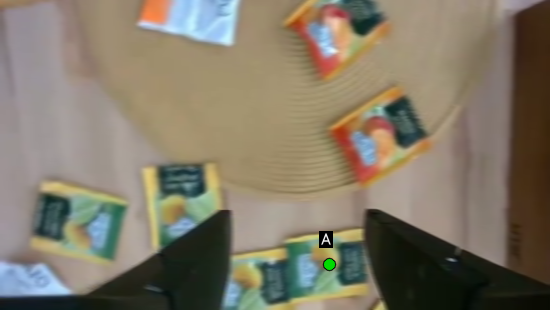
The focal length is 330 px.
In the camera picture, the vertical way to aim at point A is down.
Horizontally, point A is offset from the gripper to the right.
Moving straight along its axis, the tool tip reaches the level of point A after 16.1 cm.
